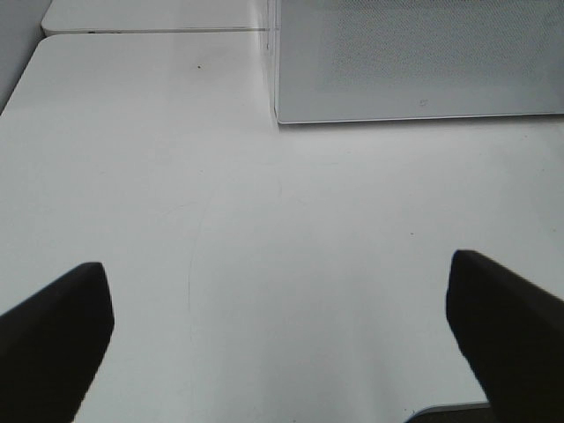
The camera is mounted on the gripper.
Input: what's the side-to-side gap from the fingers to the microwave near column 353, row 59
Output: Right by 8.7 centimetres
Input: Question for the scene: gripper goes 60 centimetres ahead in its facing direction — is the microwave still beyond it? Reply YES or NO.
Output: NO
